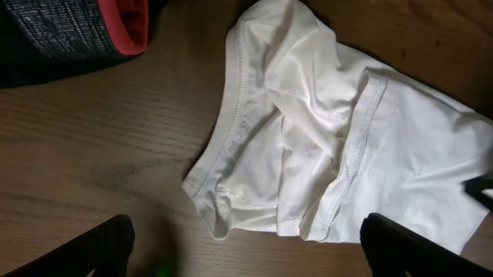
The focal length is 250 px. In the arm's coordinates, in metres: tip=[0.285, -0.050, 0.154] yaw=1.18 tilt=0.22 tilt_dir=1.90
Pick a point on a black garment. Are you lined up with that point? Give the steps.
Black garment: at (70, 31)
Where the gripper would land: (219, 122)
Error right in the image ≈ -0.074 m
Error up in the image ≈ 0.072 m
Image right, in the arm's axes = (cos(yaw), sin(yaw)) = (cos(1.18), sin(1.18)) = (0.381, 0.925)
Image up, in the arm's axes = (-sin(yaw), cos(yaw)) = (-0.925, 0.381)
Move = error right × image right + error up × image up = -0.074 × (0.381, 0.925) + 0.072 × (-0.925, 0.381) = (-0.095, -0.041) m
Goal = tip + move = (0.285, -0.050) + (-0.095, -0.041) = (0.190, -0.091) m
Length of the move = √((-0.095)² + (-0.041)²) = 0.103 m
Lined up (within 0.02 m)? 0.103 ≥ 0.02, so no
